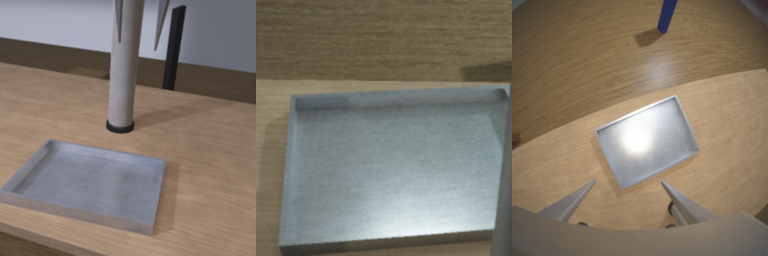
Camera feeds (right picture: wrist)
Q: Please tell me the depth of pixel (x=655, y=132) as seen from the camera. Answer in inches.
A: 18.4 in.
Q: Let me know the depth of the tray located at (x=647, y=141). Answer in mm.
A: 464 mm.
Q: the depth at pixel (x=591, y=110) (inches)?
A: 49.1 in.
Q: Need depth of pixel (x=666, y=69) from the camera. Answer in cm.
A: 134.2 cm.
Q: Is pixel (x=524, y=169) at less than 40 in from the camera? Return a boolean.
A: True
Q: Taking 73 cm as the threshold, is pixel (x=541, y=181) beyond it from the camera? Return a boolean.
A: False
